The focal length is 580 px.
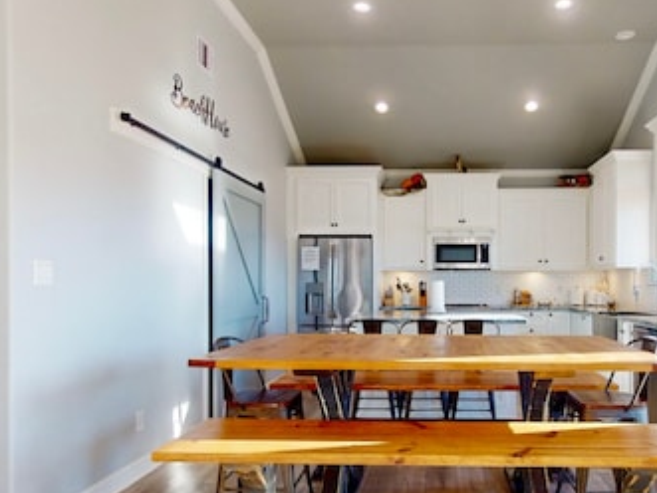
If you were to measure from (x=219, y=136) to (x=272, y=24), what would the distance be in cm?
129

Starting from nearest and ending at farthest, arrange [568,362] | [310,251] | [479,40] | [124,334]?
[568,362] → [124,334] → [479,40] → [310,251]

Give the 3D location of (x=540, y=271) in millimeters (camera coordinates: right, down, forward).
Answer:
(2636, 303, 6904)

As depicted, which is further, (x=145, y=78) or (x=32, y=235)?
(x=145, y=78)

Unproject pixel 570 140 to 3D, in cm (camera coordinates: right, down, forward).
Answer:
(287, -126, 663)

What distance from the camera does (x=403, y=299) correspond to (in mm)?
7277

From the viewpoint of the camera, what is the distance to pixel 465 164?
7199 millimetres

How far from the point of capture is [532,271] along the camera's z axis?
6.94m

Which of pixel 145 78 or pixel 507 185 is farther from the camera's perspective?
pixel 507 185

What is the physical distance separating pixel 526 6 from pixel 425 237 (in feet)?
9.69

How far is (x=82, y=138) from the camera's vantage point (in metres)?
3.16

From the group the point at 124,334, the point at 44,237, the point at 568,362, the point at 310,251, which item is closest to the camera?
the point at 568,362

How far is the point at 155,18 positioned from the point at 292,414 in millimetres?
2588

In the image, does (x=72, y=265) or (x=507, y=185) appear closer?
(x=72, y=265)

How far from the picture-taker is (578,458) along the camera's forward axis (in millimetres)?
1802

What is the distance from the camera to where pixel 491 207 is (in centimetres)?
688

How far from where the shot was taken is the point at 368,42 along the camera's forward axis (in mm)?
5789

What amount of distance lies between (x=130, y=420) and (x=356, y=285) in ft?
12.0

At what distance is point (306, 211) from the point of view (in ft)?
23.0

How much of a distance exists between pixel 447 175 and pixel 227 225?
121 inches

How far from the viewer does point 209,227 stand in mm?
4683

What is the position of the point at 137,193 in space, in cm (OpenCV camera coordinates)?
(-108, -30, 369)

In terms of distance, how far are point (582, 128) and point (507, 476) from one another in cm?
464
